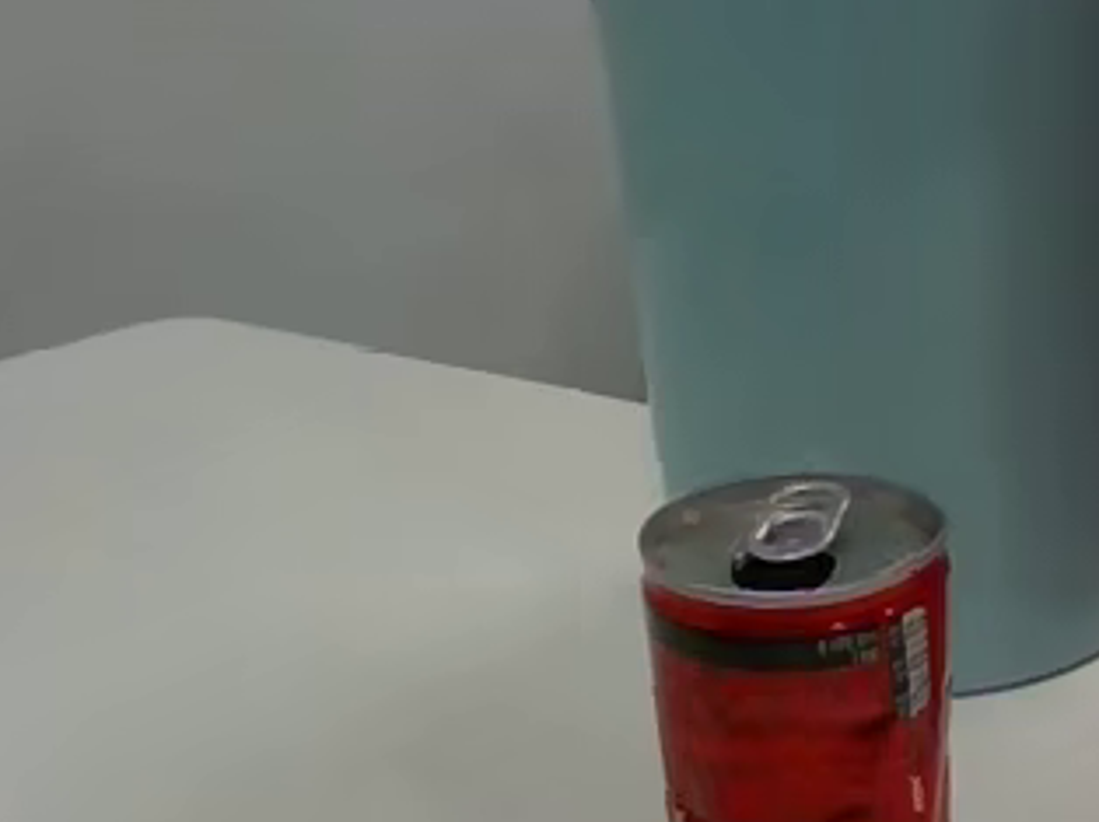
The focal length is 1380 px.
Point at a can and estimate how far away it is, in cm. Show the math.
Pixel: (796, 771)
Edges: (666, 778), (946, 778)
Size in pixels = 946 - 666 = 280 px
Actual size ≈ 4.8 cm
Distance from the camera = focal length * actual size / size in pixels = 1380 * 4.8 / 280 = 23.7 cm
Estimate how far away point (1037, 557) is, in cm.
36.7
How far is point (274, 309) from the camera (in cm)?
152.6
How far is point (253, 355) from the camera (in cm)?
77.4
